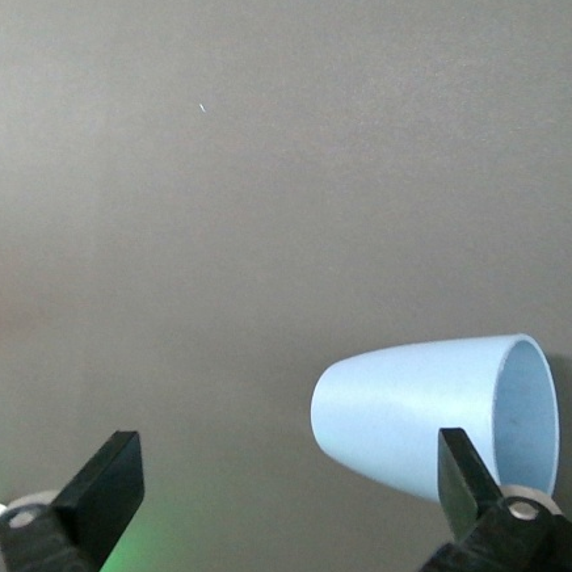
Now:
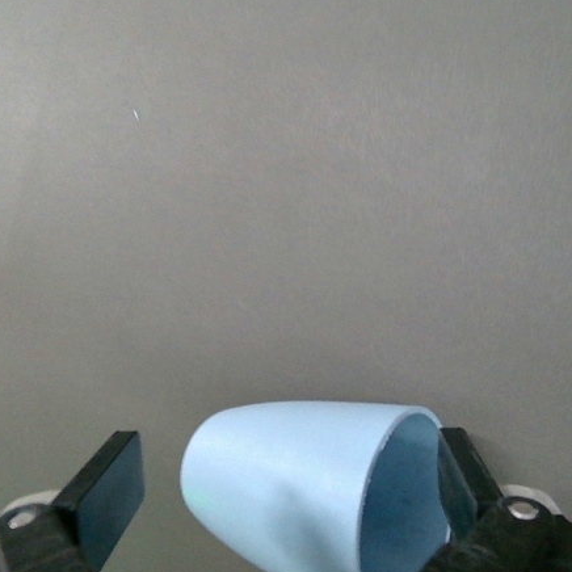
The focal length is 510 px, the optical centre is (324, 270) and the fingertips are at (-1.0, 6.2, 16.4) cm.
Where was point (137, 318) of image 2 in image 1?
[232, 294]
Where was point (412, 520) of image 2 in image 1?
[522, 437]
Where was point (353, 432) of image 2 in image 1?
[471, 363]
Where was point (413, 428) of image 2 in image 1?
[517, 354]
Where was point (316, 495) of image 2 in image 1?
[451, 416]
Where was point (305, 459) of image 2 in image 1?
[430, 390]
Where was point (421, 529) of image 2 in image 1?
[530, 444]
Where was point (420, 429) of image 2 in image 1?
[525, 357]
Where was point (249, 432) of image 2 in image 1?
[371, 375]
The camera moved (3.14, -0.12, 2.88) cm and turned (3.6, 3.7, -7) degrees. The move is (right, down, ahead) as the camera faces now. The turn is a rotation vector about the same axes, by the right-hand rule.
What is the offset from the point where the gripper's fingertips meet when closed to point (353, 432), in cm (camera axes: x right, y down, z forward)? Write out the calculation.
Match in image 1: (471, 363)
Lens distortion: small
Without the rotation = (471, 363) rotated by (-3.6, -3.7, 7) degrees = (424, 410)
Parallax in x = 424 - 353 = 71 px
Pixels from centre = 424 - 324 = 100 px
Depth = (focal length * move right - pixels from centre * move ahead) / parallax = (510 * 3.14 - 100 * 2.88) / 71 = (1601.4 - 288) / 71 = 1313.4 / 71 = 18.5 cm
Right of the camera = (x - centre x) * depth / focal length = (353 - 324) * 18.5 / 510 = 1.1 cm
Down from the camera = (y - centre y) * depth / focal length = (432 - 270) * 18.5 / 510 = 5.9 cm
Offset = (right, down, depth) - fingertips = (1.1, 5.9, 18.5) - (-1.0, 6.2, 16.4) = (2.1, -0.3, 2.1) cm
If I closed now, would that point be between the fingertips? no
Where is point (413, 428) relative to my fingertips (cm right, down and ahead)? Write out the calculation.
Match in image 1: (517, 354)
Lens distortion: small
Without the rotation = (517, 354) rotated by (-3.6, -3.7, 7) degrees = (469, 406)
Parallax in x = 469 - 413 = 56 px
Pixels from centre = 469 - 324 = 145 px
Depth = (focal length * move right - pixels from centre * move ahead) / parallax = (510 * 3.14 - 145 * 2.88) / 56 = (1601.4 - 417.6) / 56 = 1183.8 / 56 = 21.1 cm
Right of the camera = (x - centre x) * depth / focal length = (413 - 324) * 21.1 / 510 = 3.7 cm
Down from the camera = (y - centre y) * depth / focal length = (428 - 270) * 21.1 / 510 = 6.5 cm
Offset = (right, down, depth) - fingertips = (3.7, 6.5, 21.1) - (-1.0, 6.2, 16.4) = (4.7, 0.3, 4.7) cm
If I closed now, would that point be between the fingertips? no
